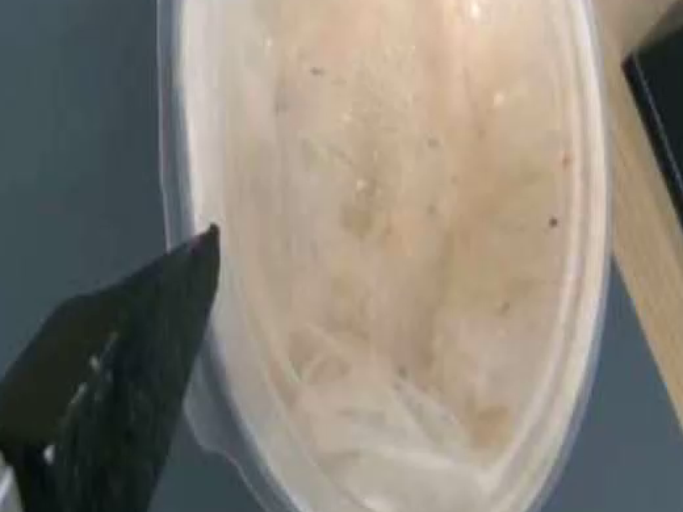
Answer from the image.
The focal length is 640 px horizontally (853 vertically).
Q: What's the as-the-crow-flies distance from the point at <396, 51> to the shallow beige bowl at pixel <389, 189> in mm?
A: Estimated: 38 millimeters.
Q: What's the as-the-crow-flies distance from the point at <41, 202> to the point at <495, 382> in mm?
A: Estimated: 131 millimeters.
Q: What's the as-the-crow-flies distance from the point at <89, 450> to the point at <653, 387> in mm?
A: Estimated: 315 millimeters.
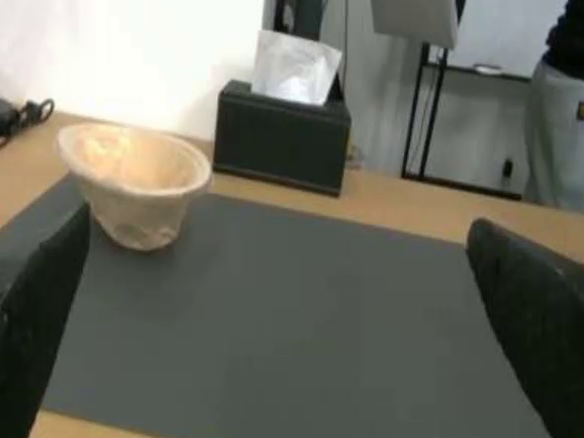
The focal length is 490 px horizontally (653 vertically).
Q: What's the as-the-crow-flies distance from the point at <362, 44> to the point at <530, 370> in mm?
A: Estimated: 3095 millimeters.
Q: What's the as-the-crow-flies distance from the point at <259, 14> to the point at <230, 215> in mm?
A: Estimated: 360 millimeters.
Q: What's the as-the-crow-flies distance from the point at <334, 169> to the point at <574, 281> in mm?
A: Estimated: 658 millimeters.
